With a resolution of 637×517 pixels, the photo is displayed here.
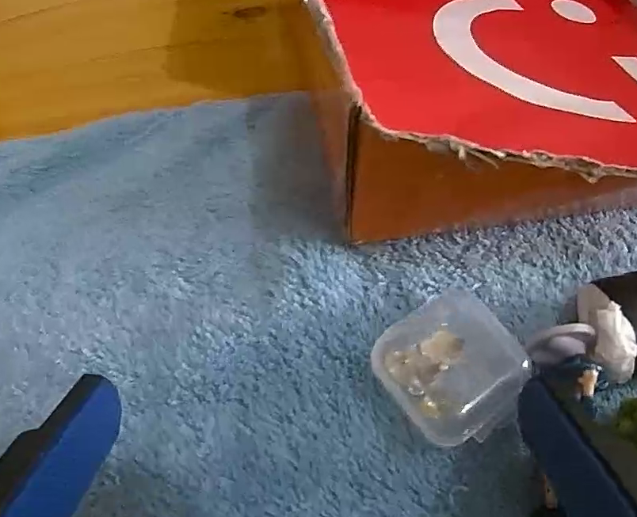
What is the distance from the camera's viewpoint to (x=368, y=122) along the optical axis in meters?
0.108

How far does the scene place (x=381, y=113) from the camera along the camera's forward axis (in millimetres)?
181

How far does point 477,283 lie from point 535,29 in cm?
18.4

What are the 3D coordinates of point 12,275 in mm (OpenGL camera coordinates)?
(-103, -7, -140)

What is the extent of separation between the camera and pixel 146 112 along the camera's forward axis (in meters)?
0.184

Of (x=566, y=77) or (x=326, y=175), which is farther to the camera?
(x=566, y=77)

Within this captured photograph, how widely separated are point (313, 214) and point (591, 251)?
95mm

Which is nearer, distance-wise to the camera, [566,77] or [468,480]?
[468,480]

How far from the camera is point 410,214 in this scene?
13.4 cm

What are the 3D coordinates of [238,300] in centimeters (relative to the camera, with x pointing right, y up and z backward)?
(-2.2, -1.2, -13.5)

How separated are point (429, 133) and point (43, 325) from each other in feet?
0.486

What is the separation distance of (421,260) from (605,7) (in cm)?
27.2

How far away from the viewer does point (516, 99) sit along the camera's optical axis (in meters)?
0.190

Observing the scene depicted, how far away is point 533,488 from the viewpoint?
0.340 feet

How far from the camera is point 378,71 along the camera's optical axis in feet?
0.660

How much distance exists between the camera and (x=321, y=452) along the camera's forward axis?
111 mm

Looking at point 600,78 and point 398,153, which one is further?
point 600,78
